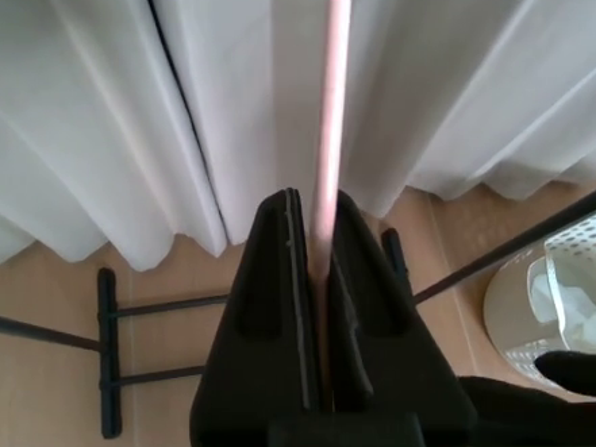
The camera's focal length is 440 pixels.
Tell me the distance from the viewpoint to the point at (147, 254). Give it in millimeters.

1056 millimeters

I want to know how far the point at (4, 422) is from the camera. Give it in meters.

0.979 meters

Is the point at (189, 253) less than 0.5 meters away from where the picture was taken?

no

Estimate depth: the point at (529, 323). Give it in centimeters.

91.3 centimeters

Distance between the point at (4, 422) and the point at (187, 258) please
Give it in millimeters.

566 millimeters

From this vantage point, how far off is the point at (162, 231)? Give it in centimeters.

104.0 centimeters

